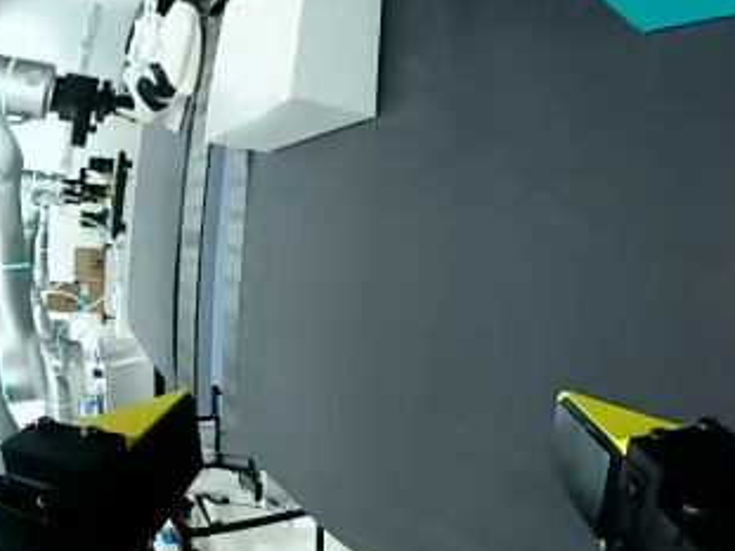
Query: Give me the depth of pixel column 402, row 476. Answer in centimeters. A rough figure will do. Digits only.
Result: 62
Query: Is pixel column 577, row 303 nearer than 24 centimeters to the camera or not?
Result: No.
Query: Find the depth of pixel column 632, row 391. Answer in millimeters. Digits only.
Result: 379
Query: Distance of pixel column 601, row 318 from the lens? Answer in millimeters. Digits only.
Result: 408
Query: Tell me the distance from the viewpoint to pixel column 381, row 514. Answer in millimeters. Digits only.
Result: 663
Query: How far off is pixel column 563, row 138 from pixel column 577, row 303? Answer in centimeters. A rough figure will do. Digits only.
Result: 16
